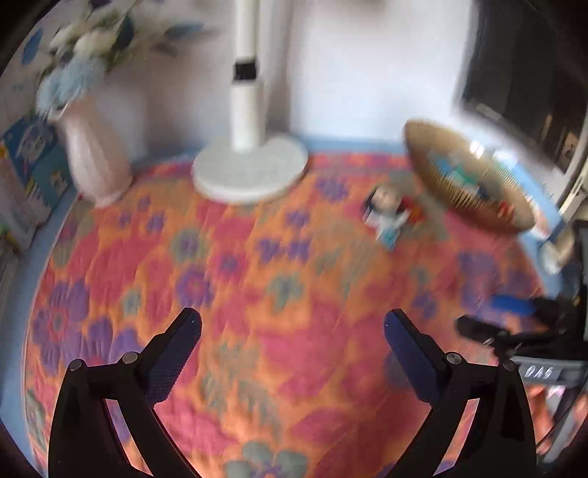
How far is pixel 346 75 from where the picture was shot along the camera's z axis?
29.4 cm

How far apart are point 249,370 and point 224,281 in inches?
3.11

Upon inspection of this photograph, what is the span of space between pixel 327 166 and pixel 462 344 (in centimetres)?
27.8

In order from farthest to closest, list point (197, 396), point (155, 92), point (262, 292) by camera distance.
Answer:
point (155, 92)
point (262, 292)
point (197, 396)

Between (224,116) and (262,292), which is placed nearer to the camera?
(262,292)

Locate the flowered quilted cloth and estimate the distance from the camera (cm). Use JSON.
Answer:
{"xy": [257, 279], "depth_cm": 19.2}

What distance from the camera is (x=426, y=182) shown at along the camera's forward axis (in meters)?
0.250

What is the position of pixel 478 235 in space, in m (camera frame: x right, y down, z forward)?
(0.273, -0.015, 0.245)

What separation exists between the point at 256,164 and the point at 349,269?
0.578ft

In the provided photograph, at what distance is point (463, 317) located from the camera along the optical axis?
13.9 centimetres

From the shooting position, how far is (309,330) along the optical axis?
6.55 inches

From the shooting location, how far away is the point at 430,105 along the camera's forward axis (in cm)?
33.7

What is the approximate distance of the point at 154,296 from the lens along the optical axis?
17.2 cm

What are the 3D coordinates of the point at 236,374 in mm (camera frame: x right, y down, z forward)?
(-39, 94, 142)

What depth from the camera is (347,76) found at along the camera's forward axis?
0.297 m

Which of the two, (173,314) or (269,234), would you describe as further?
(269,234)

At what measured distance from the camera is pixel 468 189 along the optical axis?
257mm

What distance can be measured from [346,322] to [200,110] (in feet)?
1.229
